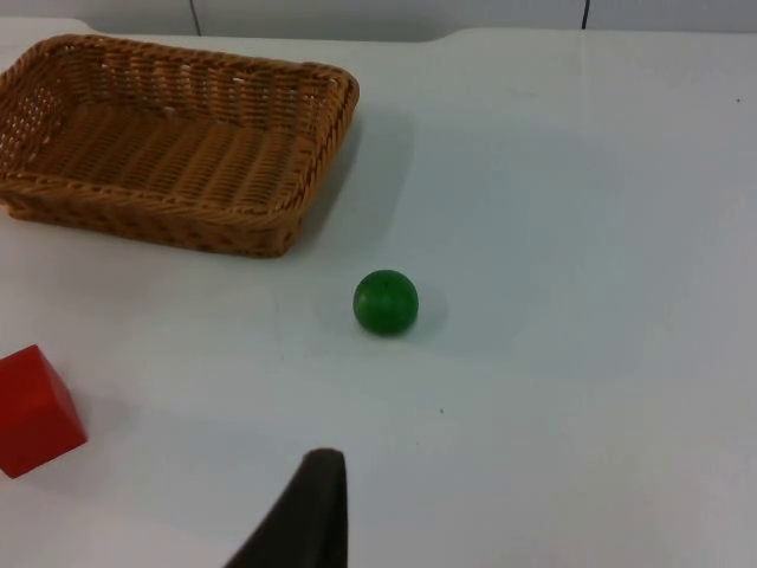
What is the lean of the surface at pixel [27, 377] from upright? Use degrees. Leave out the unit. 86
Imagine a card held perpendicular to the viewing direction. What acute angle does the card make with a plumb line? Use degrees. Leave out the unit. 48
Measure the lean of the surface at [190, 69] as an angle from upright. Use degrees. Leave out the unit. 20
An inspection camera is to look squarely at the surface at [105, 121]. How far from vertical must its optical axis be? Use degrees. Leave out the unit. 1
